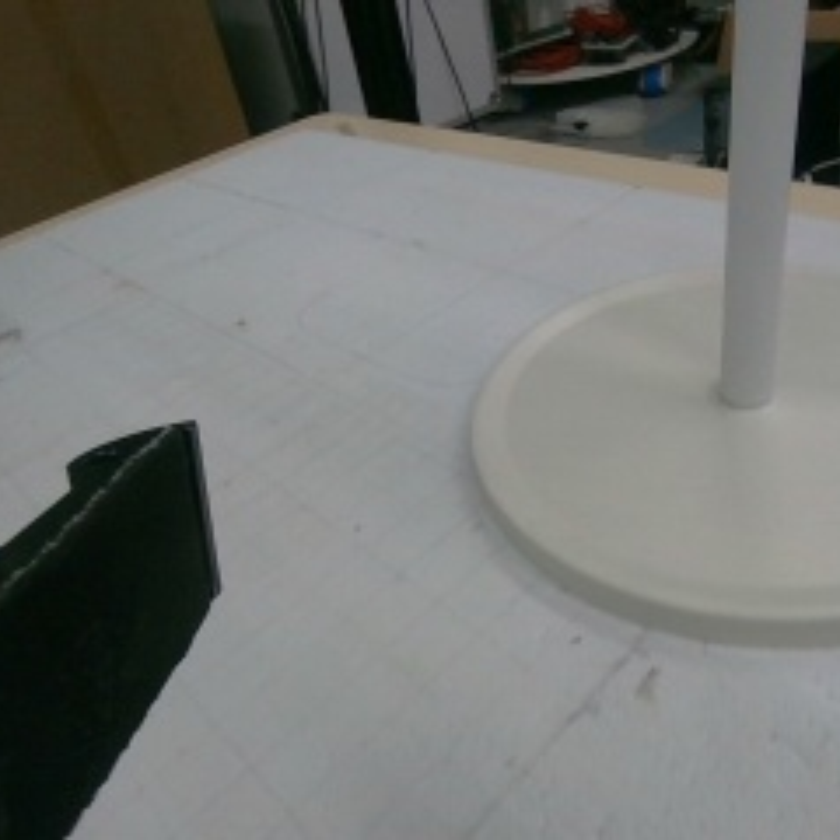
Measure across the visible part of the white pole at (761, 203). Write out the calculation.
True span ≈ 1.7 cm
Opposite edges: (728, 201), (784, 205)
Span in pixels = √((784 - 728)² + (205 - 201)²) = 56 px
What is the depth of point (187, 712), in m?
0.221
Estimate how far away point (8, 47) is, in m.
1.645
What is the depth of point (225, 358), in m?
0.389
